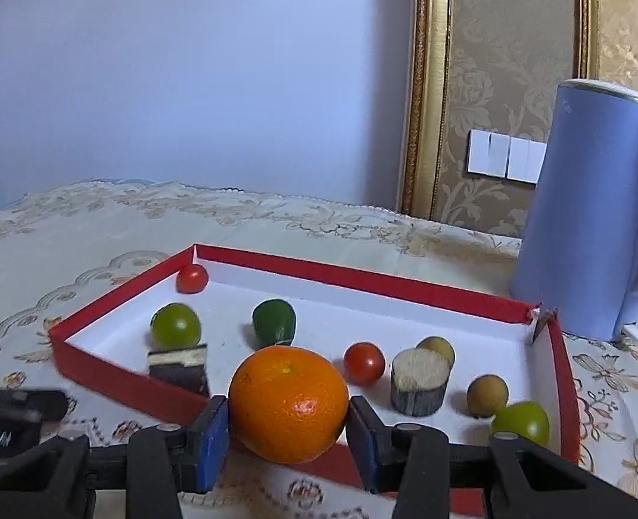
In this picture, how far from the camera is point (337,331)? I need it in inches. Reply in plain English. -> Point (337,331) has a depth from the camera of 13 inches.
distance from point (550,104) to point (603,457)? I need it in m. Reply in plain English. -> Point (550,104) and point (603,457) sit about 0.81 meters from each other.
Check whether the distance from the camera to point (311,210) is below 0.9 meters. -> yes
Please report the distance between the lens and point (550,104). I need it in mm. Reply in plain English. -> In this image, the depth of point (550,104) is roughly 812 millimeters.
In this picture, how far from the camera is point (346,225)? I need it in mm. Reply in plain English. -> Point (346,225) lies at roughly 612 millimeters from the camera.
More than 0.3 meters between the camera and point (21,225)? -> yes
